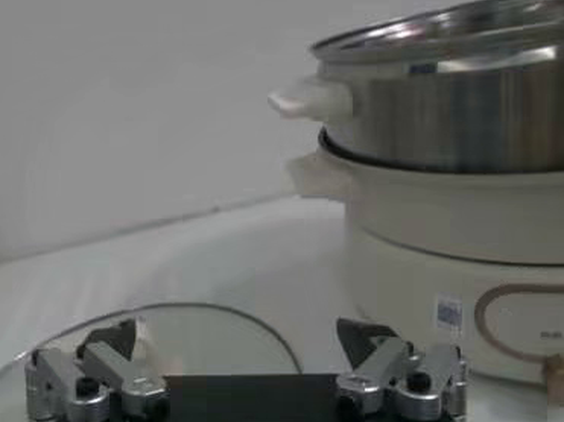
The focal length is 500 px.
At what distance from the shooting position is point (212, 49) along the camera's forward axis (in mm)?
644

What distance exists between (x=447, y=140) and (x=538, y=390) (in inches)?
6.79

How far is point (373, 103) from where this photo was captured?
313 mm

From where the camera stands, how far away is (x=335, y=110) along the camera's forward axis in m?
0.333

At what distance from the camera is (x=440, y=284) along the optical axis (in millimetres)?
329

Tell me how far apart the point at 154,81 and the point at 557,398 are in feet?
1.773

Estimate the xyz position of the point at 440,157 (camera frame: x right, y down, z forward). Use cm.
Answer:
(8.7, -3.0, 29.4)

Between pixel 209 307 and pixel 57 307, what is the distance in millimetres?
185

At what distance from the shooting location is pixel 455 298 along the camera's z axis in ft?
1.069

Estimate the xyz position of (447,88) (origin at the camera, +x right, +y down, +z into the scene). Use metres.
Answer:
(0.085, -0.064, 0.274)

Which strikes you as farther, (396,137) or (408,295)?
(408,295)

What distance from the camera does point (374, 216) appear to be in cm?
35.1

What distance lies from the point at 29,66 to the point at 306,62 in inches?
14.20

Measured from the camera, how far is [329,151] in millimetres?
374

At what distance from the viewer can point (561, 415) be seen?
1.035 feet

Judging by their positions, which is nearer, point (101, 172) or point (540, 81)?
point (540, 81)

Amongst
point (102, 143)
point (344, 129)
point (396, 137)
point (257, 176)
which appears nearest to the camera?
point (396, 137)

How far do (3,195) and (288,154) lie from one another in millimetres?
399

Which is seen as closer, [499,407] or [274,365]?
[499,407]

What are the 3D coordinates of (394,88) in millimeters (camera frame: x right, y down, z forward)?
(63, -70, 295)

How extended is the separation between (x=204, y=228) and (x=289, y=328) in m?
0.272

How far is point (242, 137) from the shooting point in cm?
69.1

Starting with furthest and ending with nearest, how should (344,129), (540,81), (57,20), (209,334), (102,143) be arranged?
(102,143), (57,20), (209,334), (344,129), (540,81)
